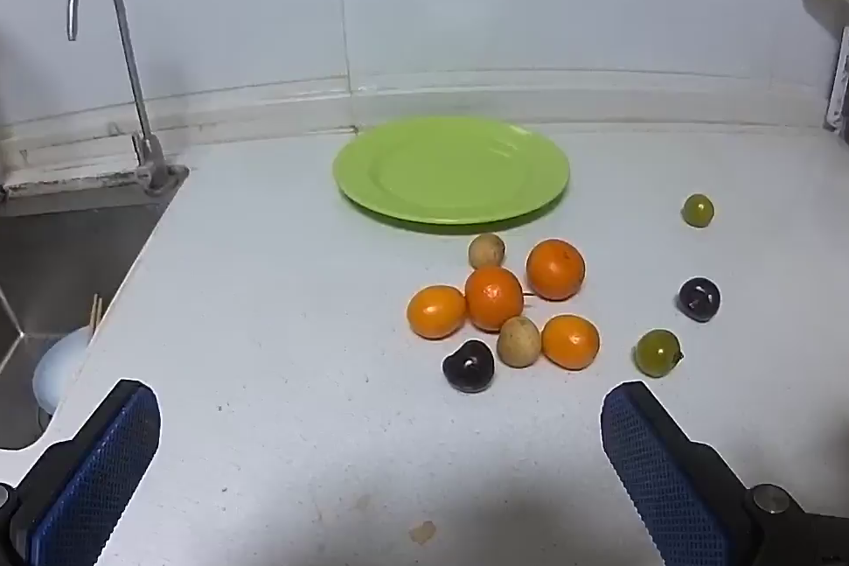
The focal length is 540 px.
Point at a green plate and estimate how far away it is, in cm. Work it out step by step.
Position in the image: (422, 170)
Endpoints: (334, 171), (568, 171)
Apparent span = 568 - 334 = 234 px
Physical span ≈ 21.5 cm
Depth = focal length * physical span / apparent span = 540 * 21.5 / 234 = 49.6 cm
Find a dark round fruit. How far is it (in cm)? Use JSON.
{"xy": [466, 366], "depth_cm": 28.2}
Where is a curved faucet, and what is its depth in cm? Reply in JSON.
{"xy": [156, 173], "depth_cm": 55.4}
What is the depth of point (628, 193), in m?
0.466
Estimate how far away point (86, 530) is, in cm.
7.0
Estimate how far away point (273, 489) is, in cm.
24.3
